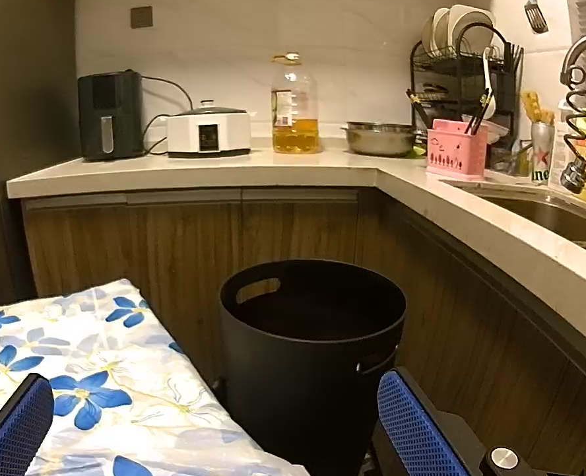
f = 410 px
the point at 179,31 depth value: 132.9 centimetres
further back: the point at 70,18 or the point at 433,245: The point at 70,18
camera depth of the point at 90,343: 47.5 centimetres
